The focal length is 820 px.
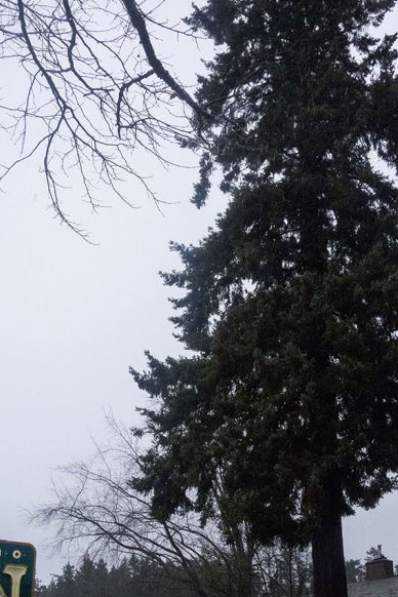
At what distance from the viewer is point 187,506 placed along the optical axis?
25.3m

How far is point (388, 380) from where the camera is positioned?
21.8 meters

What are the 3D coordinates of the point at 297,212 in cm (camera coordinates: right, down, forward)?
(298, -255, 2521)

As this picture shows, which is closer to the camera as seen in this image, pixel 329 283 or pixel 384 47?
pixel 329 283

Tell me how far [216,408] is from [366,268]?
18.3ft

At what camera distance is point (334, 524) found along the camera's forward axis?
23095 mm

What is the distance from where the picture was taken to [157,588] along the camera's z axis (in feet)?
136

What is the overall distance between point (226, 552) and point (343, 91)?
21.9 m

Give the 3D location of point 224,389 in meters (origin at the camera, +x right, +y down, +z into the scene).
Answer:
(0.71, 2.57, 23.06)

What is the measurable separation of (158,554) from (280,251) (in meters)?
17.6

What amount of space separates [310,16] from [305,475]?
14.0 m

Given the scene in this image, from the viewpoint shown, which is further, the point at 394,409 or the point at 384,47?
the point at 384,47

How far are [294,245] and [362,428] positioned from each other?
6850 millimetres

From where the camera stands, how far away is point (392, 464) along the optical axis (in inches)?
823

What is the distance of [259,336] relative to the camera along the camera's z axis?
2221 cm

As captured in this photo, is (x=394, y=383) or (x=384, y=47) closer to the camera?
(x=394, y=383)

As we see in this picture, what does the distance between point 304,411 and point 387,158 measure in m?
10.3

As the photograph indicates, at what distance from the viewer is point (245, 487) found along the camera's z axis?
21.2m

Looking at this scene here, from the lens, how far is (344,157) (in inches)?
965

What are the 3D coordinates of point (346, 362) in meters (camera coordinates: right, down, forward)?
(3.69, 1.62, 20.61)

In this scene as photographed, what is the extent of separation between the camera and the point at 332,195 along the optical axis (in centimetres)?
2409
